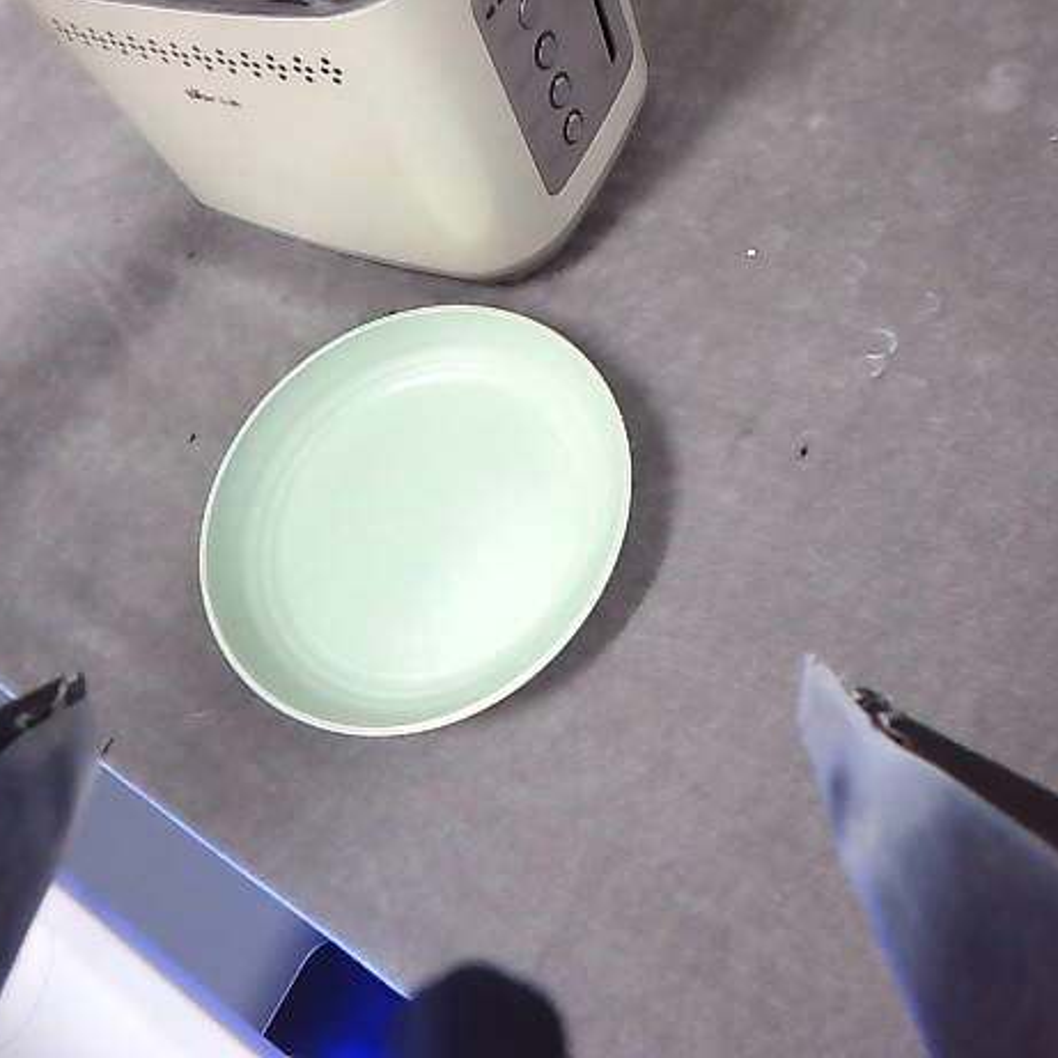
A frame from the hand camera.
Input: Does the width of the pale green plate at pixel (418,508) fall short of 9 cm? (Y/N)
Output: N
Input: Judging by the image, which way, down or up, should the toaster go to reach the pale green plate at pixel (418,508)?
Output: down
